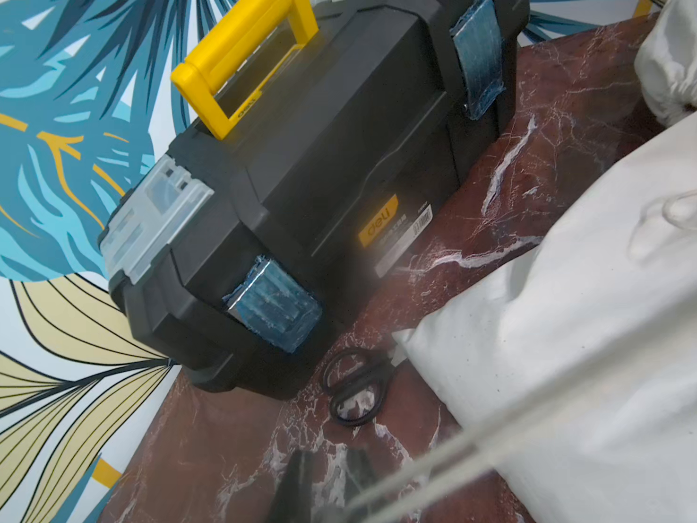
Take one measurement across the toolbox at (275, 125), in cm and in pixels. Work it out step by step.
True span ≈ 24.0 cm
Edge pixels: (187, 56), (417, 236)
Span in pixels = √((417 − 187)² + (236 − 56)²) = 292 px
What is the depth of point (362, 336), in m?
0.323
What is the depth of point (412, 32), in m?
0.228
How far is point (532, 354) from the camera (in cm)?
17.4
